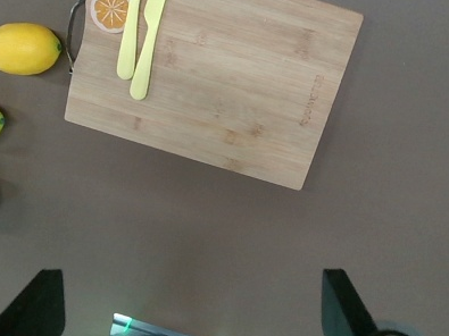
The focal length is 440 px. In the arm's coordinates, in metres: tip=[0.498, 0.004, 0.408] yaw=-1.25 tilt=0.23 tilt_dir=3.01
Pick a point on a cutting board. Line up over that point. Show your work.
Cutting board: pixel (252, 56)
Where the gripper would land: (246, 68)
Offset right in the picture ≈ 0.008 m
Offset up in the picture ≈ 0.015 m
Picture right, in the arm's axes = (cos(yaw), sin(yaw)) = (cos(-1.25), sin(-1.25)) = (0.315, -0.949)
Picture up, in the arm's axes = (-sin(yaw), cos(yaw)) = (0.949, 0.315)
Move = offset right · picture right + offset up · picture up = 0.008 · (0.315, -0.949) + 0.015 · (0.949, 0.315) = (0.017, -0.003) m
New position = tip + move = (0.498, 0.004) + (0.017, -0.003) = (0.515, 0.001) m
Length of the move = √(0.017² + (-0.003)²) = 0.017 m
Lined up before the move (within 0.02 m)? 0.017 < 0.02, so yes
